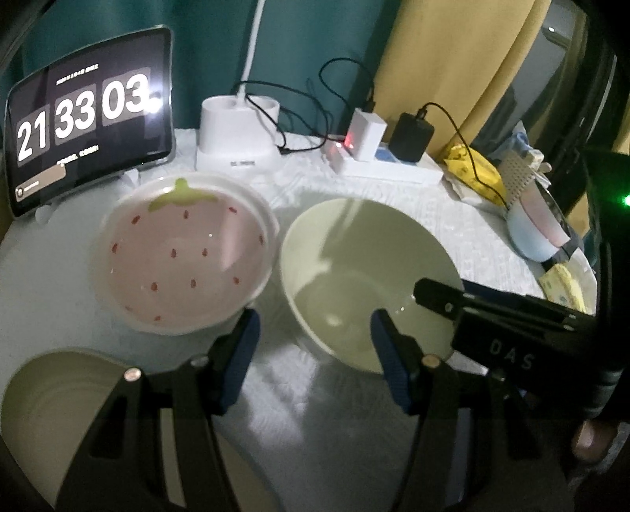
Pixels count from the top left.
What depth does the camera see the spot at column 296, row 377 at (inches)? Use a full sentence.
The distance between the lens and the spot at column 296, row 377 is 5.6 inches.

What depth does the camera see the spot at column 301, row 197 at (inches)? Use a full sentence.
The distance between the lens and the spot at column 301, row 197 is 9.9 inches.

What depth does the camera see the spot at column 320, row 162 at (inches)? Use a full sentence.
The distance between the lens and the spot at column 320, row 162 is 11.9 inches.

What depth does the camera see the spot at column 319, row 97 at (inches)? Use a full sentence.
The distance between the lens and the spot at column 319, row 97 is 11.2 inches.

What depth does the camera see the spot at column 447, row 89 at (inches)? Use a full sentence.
The distance between the lens and the spot at column 447, row 89 is 10.1 inches.

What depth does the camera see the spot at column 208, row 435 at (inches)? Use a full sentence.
The distance between the lens and the spot at column 208, row 435 is 1.7 inches.

